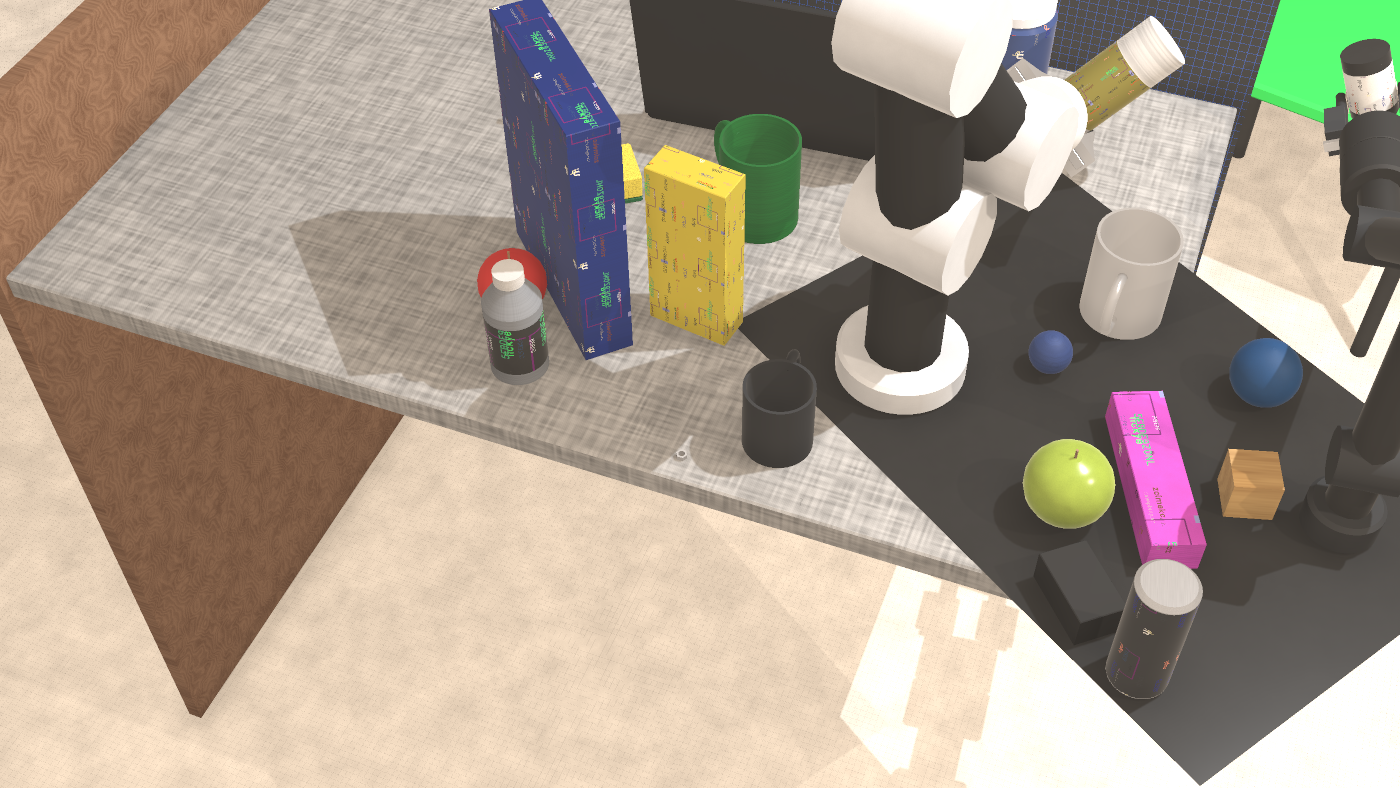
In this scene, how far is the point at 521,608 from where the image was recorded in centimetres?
248.3

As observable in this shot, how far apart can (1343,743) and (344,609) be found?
4.864 feet

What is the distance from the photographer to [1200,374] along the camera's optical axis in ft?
5.25

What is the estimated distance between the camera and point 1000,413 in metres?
1.57

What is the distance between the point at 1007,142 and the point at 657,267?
383 millimetres

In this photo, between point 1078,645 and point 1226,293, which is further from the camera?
point 1226,293

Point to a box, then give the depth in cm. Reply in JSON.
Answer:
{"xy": [1154, 478], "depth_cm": 146.6}

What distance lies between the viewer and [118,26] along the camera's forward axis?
1767 mm

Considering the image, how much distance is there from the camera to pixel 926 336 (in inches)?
60.07

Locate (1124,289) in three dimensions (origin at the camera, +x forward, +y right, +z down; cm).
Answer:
(158.3, 41.4, -10.2)

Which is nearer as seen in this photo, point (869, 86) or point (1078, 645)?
point (1078, 645)

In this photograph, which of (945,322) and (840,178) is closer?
(945,322)

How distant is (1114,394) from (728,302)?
379 millimetres

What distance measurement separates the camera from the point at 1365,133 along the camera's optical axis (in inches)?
63.25

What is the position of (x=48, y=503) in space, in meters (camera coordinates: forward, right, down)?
(2.625, -1.053, 0.177)

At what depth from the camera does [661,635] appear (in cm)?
244.9

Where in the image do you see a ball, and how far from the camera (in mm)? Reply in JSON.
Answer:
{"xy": [1050, 352], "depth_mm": 1571}

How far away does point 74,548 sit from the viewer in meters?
2.56

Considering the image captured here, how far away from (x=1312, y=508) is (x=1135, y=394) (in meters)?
0.19
